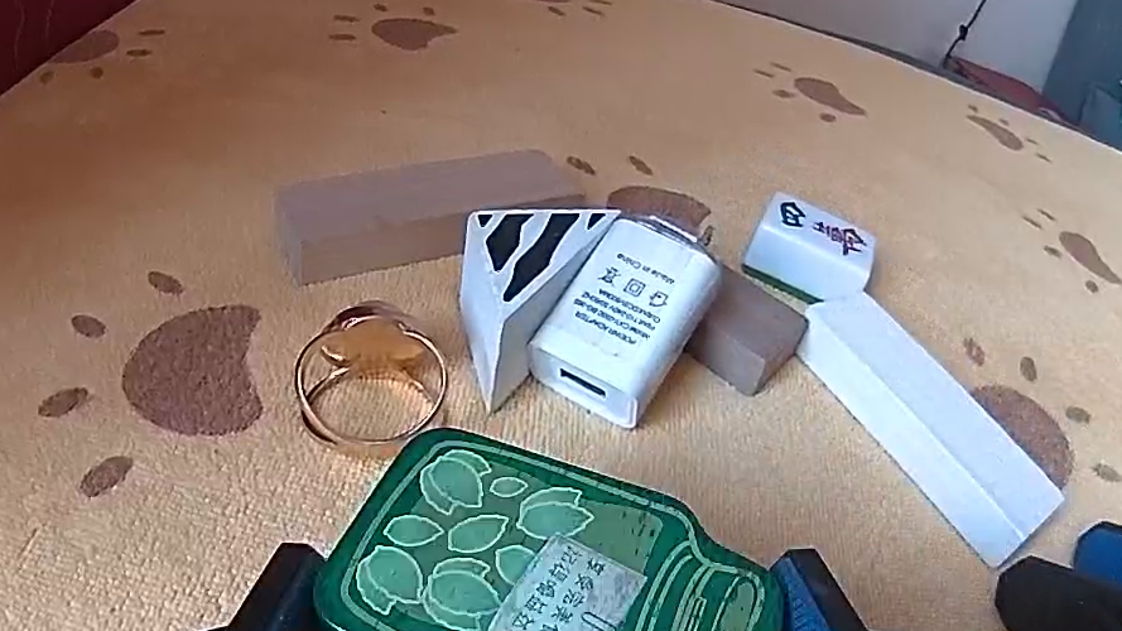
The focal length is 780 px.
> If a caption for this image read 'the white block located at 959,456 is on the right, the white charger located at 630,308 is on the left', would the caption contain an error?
no
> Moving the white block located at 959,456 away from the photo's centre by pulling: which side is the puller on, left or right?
right
